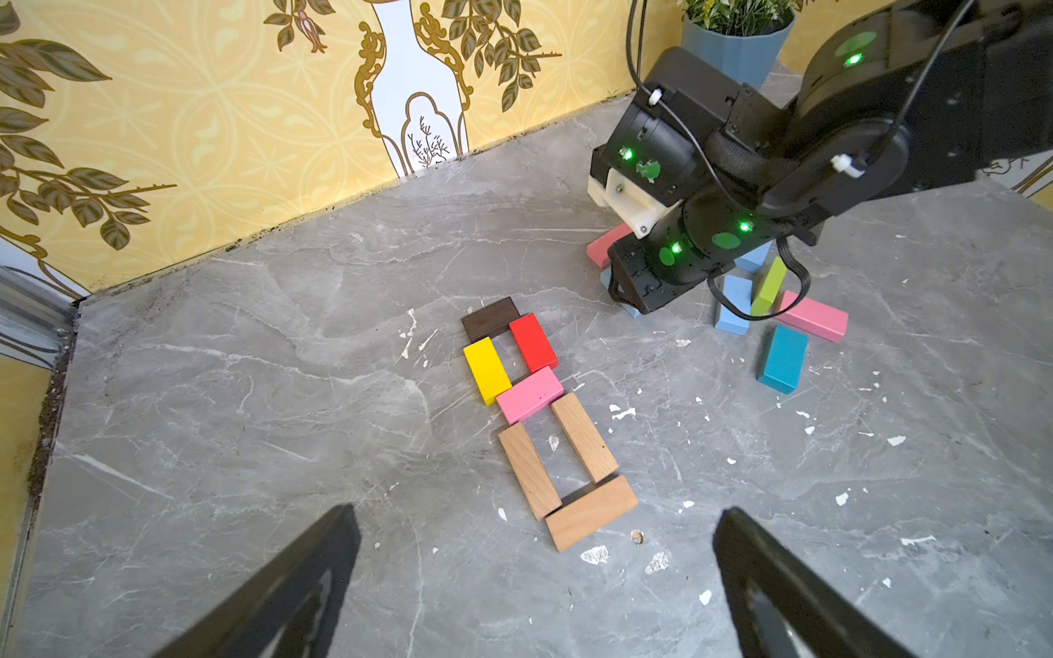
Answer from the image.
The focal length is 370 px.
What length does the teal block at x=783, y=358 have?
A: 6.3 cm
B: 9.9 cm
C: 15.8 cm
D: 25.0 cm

A: 6.3 cm

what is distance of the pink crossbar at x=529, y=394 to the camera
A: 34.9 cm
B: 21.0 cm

A: 34.9 cm

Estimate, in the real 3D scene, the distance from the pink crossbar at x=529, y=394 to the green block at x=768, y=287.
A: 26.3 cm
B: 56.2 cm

A: 26.3 cm

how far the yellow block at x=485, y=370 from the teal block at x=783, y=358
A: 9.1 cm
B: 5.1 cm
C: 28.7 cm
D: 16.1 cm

C: 28.7 cm

